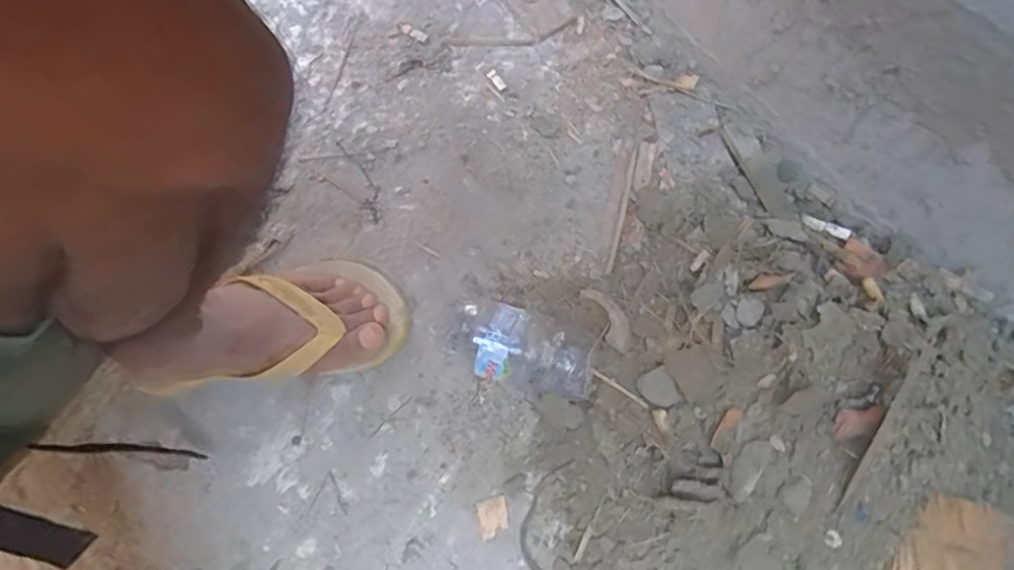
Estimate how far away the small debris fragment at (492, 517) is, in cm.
45.1
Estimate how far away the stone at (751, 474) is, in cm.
39.5
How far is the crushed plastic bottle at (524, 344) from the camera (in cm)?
46.5
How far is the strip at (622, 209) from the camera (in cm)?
53.1
